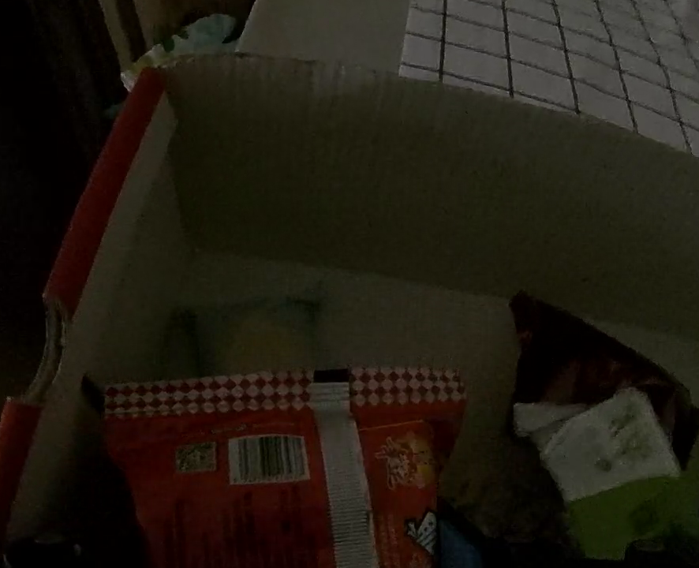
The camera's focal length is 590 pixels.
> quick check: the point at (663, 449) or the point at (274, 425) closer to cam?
point at (274, 425)
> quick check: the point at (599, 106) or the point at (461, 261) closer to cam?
point at (461, 261)
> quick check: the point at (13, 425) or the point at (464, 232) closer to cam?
point at (13, 425)
